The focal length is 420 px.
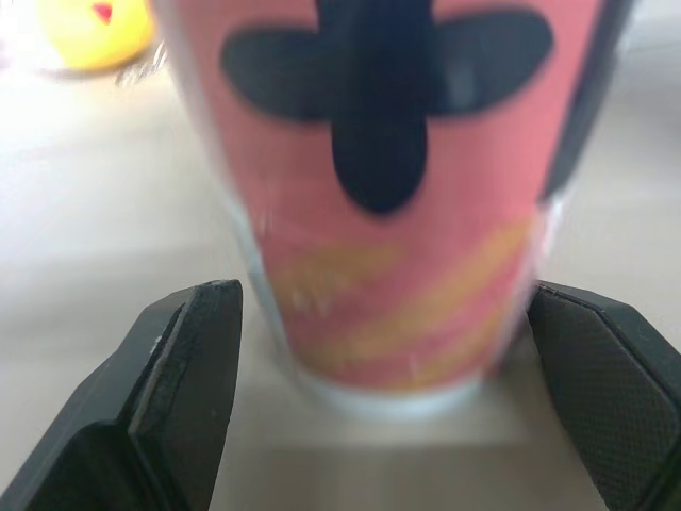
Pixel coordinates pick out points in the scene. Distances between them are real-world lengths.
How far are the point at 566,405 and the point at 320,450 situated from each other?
0.05 meters

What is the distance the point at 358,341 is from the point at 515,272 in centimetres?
2.8

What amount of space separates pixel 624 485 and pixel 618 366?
19mm

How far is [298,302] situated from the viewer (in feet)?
0.24

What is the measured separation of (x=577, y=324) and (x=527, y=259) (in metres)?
0.02

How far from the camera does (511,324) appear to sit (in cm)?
7.8

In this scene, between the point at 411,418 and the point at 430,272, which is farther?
the point at 411,418

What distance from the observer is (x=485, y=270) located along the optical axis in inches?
2.53

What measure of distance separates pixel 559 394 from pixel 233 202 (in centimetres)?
7.2

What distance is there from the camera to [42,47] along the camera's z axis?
0.750 ft

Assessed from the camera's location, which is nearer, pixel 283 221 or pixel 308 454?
pixel 283 221

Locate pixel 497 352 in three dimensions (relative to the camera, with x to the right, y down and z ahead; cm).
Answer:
(3.2, 1.9, 8.4)

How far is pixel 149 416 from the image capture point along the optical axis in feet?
0.18

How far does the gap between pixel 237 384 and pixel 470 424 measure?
0.05m

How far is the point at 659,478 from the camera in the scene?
59 mm

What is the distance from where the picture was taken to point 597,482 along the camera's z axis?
7.1 cm

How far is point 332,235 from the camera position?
0.197ft

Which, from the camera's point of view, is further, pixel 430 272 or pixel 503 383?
pixel 503 383

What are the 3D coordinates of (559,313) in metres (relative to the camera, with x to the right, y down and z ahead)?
(0.043, 0.011, 0.082)

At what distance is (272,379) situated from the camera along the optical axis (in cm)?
9.4

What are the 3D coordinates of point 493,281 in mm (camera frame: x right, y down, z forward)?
(24, 4, 67)
